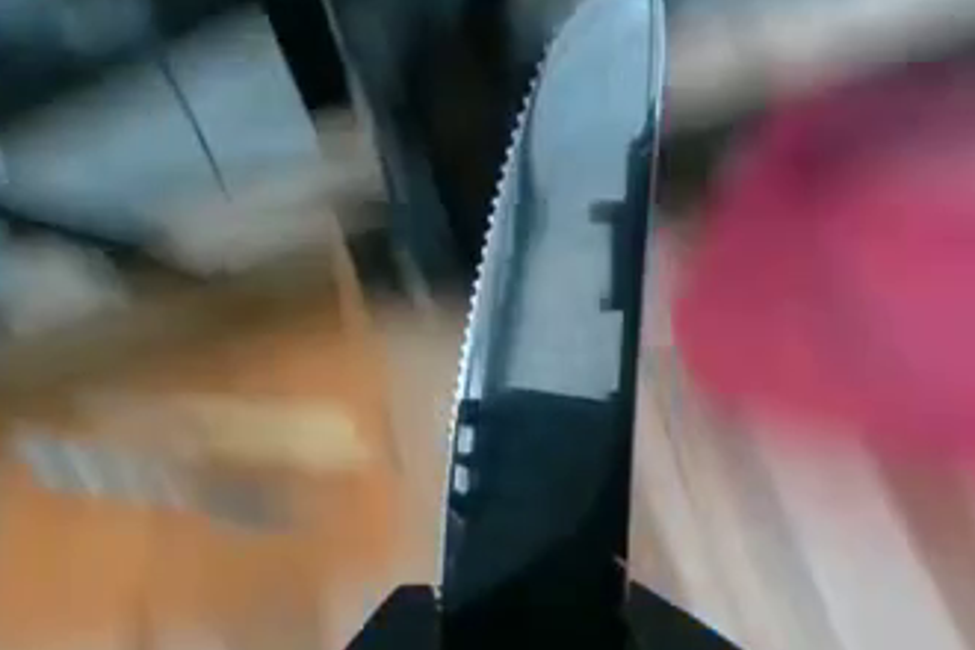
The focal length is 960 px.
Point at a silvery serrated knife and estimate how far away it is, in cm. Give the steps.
Position in the image: (536, 530)
Edge pixels: (451, 471), (628, 483)
Size in the image = sqrt((628 - 451)^2 + (483 - 471)^2) = 177 px
Actual size: about 1.8 cm
Distance from the camera = focal length * actual size / size in the image = 960 * 1.8 / 177 = 9.8 cm
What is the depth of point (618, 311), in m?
0.095
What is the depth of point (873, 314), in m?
0.479
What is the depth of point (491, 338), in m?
0.095
